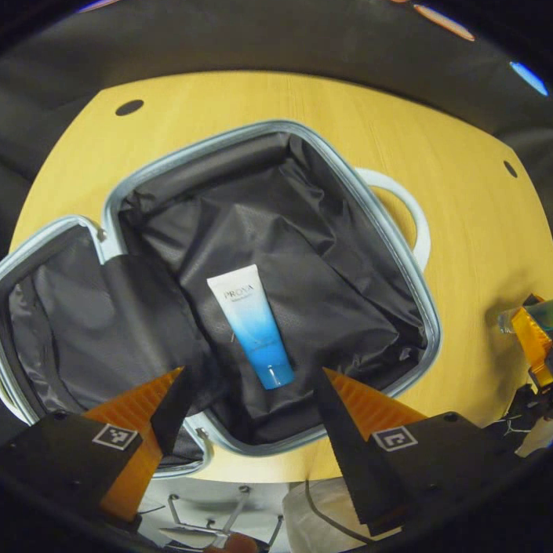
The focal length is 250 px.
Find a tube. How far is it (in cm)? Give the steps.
Location: (251, 325)
Endpoints: (234, 337), (276, 322)
Apparent span = sqrt((276 - 234)**2 + (337 - 322)**2) = 45 px
True span ~ 4.2 cm
Distance from the camera = focal length * true span / apparent span = 250 * 4.2 / 45 = 23.3 cm
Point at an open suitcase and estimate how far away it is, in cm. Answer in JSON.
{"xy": [419, 302], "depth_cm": 18.0}
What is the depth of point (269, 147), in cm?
23.7
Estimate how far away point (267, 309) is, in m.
0.231
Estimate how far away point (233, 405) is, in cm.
20.5
